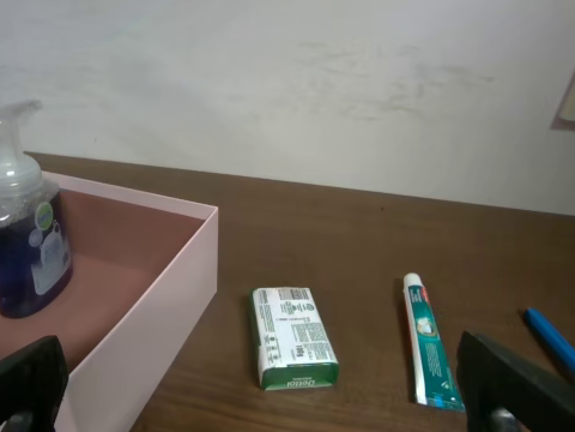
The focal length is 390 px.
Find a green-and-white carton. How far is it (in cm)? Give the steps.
Position in the image: (296, 355)
Opposite edges: (256, 341), (325, 333)
Size in the image = sqrt((325 - 256)**2 + (341 - 333)**2) = 69 px
Actual size ~ 5.4 cm
Depth = focal length * actual size / size in the image = 390 * 5.4 / 69 = 30.5 cm
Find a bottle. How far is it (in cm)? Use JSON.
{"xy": [13, 211], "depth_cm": 29.5}
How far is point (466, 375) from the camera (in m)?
0.091
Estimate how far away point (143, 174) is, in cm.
62.0
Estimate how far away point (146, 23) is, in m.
0.553
